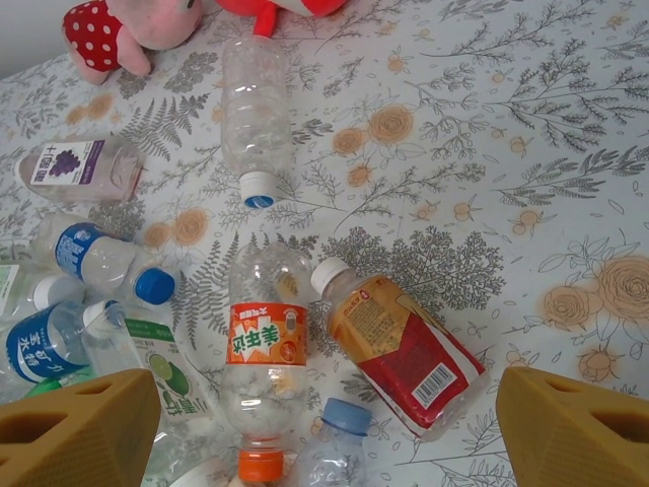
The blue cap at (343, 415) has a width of 1.7cm.
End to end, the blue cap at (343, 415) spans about 3.1cm.
